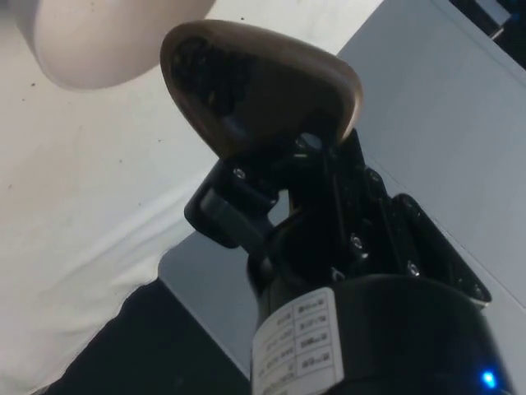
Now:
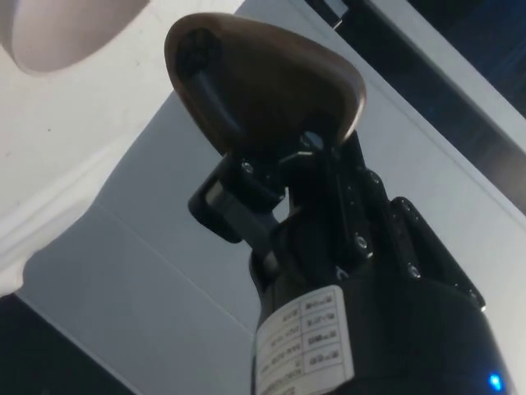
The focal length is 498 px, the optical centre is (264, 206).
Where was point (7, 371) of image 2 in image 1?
[149, 353]
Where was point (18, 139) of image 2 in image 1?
[128, 149]
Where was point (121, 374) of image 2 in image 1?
[247, 374]
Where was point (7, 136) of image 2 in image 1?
[115, 145]
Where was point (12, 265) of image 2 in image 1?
[146, 258]
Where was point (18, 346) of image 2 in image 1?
[160, 331]
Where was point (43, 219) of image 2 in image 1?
[170, 220]
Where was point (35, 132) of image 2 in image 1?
[144, 143]
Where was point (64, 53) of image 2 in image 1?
[116, 76]
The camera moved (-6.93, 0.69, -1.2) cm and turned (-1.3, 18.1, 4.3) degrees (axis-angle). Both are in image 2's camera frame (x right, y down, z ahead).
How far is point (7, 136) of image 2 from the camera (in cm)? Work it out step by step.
Same point in image 1: (115, 145)
Lens distortion: small
Corrected for the turn = (115, 145) rotated by (1.3, -18.1, -4.3) degrees = (-88, 142)
Parallax in x = -88 − 7 = -95 px
Pixels from centre = -88 − 264 = -352 px
Depth = (focal length × move right − pixels from centre × move ahead) / parallax = (498 × (-6.93) − (-352) × (-1.2)) / (-95) = (-3451.14 − 422.4) / (-95) = -3873.54 / (-95) = 40.8 cm
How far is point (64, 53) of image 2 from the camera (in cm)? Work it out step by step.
Same point in image 1: (116, 76)
Lens distortion: small
Corrected for the turn = (116, 76) rotated by (1.3, -18.1, -4.3) degrees = (-94, 61)
Parallax in x = -94 − 64 = -158 px
Pixels from centre = -94 − 264 = -358 px
Depth = (focal length × move right − pixels from centre × move ahead) / parallax = (498 × (-6.93) − (-358) × (-1.2)) / (-158) = (-3451.14 − 429.6) / (-158) = -3880.74 / (-158) = 24.6 cm
